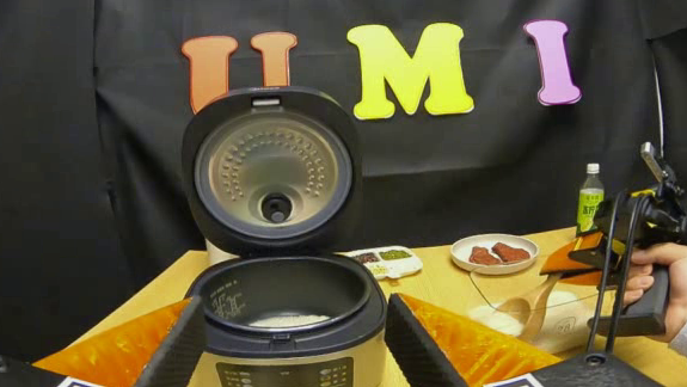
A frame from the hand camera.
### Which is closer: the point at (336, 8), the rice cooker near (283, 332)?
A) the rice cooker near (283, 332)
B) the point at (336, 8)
A)

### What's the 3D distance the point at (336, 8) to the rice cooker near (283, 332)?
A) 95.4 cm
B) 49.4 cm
A)

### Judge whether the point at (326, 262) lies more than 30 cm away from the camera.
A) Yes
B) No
A)

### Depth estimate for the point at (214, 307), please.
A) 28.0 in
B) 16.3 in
B)

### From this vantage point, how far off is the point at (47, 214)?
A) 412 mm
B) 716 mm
B)

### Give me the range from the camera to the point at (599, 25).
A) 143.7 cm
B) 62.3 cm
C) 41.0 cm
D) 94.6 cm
D)

